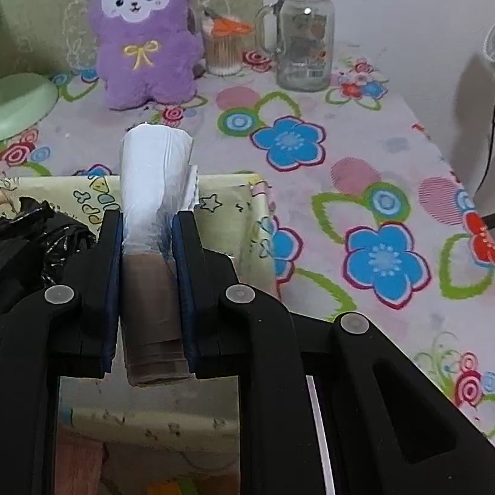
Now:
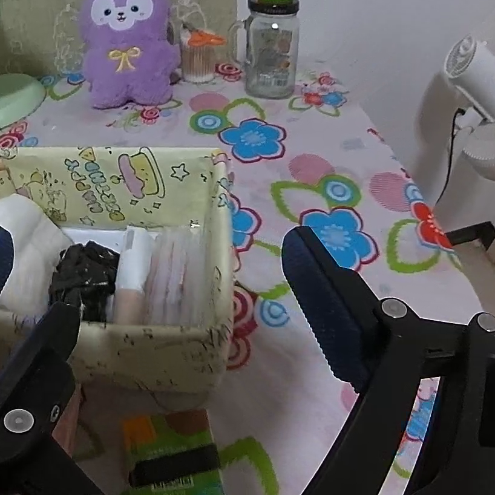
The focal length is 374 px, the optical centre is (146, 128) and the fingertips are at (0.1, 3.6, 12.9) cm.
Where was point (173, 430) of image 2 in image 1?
out of view
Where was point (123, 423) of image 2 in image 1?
[148, 488]
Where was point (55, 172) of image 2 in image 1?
[64, 204]
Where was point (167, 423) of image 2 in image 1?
[196, 490]
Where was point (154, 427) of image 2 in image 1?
[181, 493]
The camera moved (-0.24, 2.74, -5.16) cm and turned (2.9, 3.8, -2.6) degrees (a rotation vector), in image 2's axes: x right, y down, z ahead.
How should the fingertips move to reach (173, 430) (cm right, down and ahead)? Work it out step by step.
In image 1: out of view, so can't triangulate
Depth by eye: about 16.6 cm
Right of the camera: about 1.6 cm
Down from the camera: about 17.7 cm
From the fingertips = (right, down, depth) - fingertips = (1.6, 17.7, 16.6) - (0.1, 3.6, 12.9) = (1.5, 14.1, 3.7) cm
Between the fingers? no
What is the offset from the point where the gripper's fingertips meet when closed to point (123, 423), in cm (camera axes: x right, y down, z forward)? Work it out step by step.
In image 1: (148, 488)
Lens distortion: too large to triangulate
Depth by eye: about 17.2 cm
Right of the camera: about -1.4 cm
Down from the camera: about 17.7 cm
From the fingertips = (right, down, depth) - fingertips = (-1.4, 17.7, 17.2) - (0.1, 3.6, 12.9) = (-1.5, 14.1, 4.3) cm
Between the fingers? no
